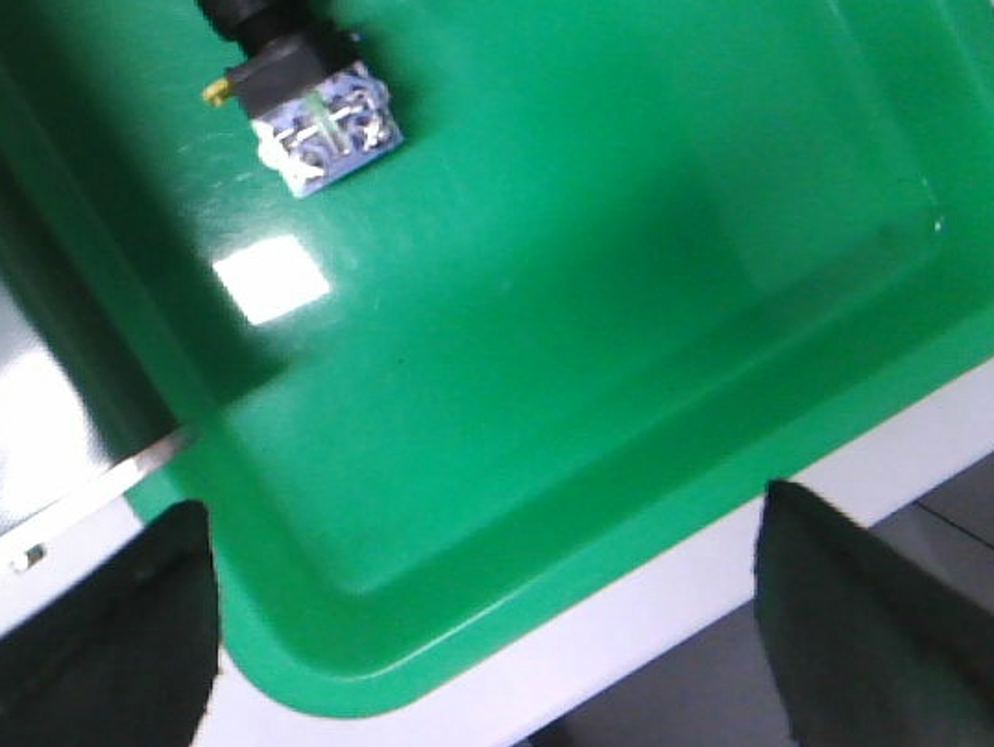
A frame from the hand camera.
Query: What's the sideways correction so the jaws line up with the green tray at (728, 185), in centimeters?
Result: It comes to 7.0cm to the right.
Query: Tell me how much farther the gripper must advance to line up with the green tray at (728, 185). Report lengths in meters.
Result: Something like 0.171m.
